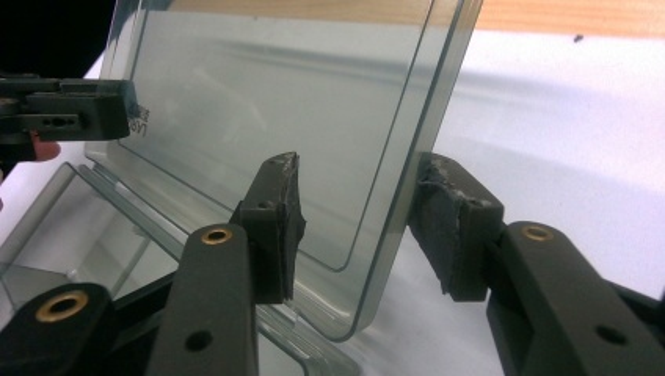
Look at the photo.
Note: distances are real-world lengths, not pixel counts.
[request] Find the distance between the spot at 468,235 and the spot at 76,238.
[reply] 231 mm.
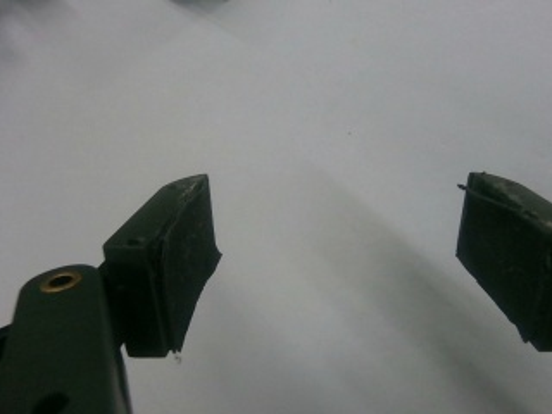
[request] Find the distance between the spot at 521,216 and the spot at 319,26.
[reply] 171 mm.
